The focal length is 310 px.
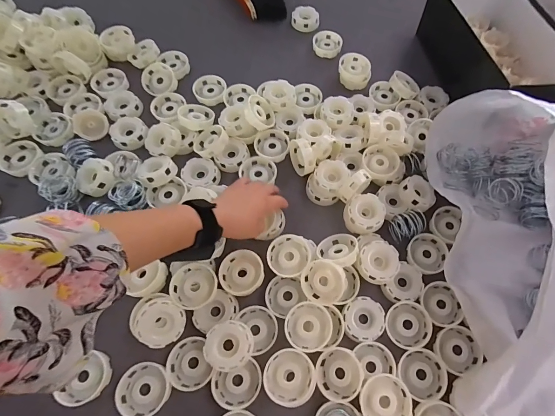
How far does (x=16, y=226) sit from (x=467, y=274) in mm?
546

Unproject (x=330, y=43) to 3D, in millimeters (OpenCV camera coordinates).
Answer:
(127, -384, 714)

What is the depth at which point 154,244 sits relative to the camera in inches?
14.04

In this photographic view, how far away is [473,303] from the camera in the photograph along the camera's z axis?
0.432 m

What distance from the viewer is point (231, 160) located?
1.943 feet

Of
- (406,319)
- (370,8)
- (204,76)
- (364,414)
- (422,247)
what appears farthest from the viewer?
(370,8)

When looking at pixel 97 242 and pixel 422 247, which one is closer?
pixel 97 242

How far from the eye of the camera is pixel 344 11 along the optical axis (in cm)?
80.6

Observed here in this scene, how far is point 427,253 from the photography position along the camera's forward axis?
0.488m

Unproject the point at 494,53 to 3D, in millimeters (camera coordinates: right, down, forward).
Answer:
(475, -338, 628)

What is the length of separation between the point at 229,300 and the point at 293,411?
0.173m

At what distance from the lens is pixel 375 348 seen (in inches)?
17.49

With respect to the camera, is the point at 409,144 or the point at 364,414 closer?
the point at 364,414

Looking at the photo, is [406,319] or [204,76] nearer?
[406,319]

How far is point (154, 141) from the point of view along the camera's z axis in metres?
0.632

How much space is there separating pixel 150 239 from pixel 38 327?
0.115 meters

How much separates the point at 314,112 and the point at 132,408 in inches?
22.30

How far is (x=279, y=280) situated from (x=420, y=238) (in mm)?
249

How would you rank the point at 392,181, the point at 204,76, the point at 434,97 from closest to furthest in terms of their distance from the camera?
1. the point at 392,181
2. the point at 434,97
3. the point at 204,76

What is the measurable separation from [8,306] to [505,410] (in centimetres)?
50.5

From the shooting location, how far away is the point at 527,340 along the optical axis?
317mm

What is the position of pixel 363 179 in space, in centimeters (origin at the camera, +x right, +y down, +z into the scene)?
(14.5, -4.7, 50.2)

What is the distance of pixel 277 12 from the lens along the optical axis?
2.511ft
